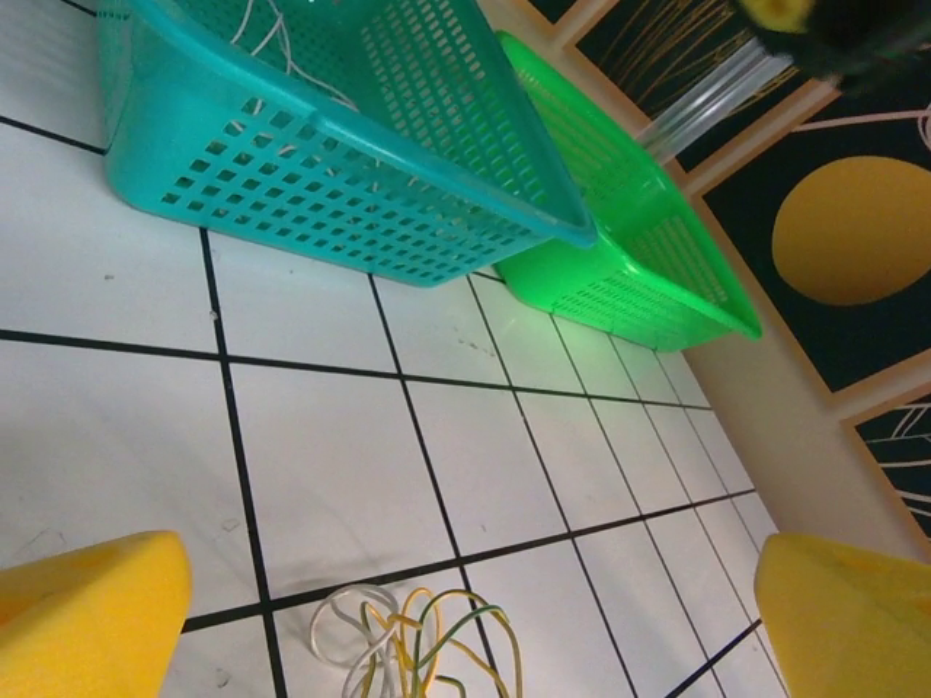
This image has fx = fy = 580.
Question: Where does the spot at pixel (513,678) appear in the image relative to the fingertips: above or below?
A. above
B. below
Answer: B

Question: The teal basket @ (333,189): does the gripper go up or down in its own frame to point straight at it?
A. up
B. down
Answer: A

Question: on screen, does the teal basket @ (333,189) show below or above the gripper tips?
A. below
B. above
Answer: B

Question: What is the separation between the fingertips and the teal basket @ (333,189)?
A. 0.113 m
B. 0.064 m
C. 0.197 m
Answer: C

